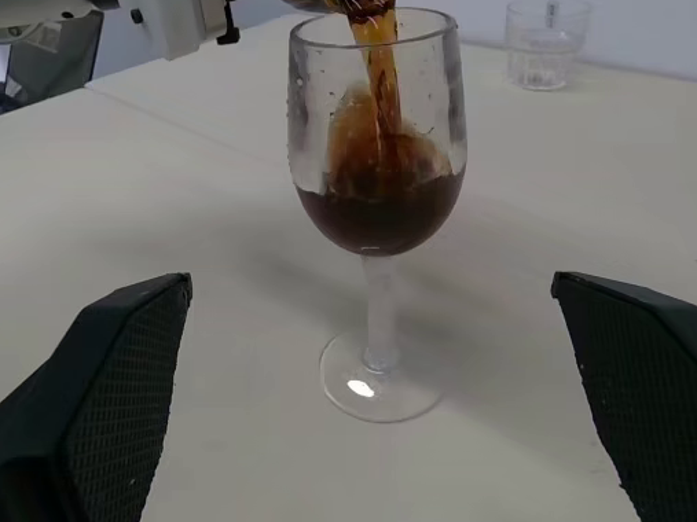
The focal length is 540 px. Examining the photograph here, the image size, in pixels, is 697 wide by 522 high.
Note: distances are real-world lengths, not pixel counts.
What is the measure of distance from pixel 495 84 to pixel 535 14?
0.085 metres

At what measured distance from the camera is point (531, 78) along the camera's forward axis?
1.834ft

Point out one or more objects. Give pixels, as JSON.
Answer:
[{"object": "wine glass", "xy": [374, 188]}]

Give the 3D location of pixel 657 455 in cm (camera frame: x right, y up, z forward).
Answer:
(4.2, -2.6, 7.7)

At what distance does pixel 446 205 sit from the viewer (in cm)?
20.8

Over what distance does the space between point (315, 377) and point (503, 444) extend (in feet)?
0.316

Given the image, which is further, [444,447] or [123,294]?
[444,447]

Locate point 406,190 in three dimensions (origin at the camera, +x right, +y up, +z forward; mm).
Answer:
(20, 25, 195)

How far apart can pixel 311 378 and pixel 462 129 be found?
15.2 cm

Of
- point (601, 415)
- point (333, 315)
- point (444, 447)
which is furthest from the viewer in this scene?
point (333, 315)

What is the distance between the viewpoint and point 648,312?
7.8cm

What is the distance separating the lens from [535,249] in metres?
0.358

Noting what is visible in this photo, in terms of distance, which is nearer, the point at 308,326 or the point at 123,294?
the point at 123,294

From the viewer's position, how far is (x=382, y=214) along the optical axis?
19.9 cm

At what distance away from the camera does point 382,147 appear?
0.188 metres

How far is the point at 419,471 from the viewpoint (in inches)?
9.56

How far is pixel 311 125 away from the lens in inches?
7.48

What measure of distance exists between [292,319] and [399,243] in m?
0.128
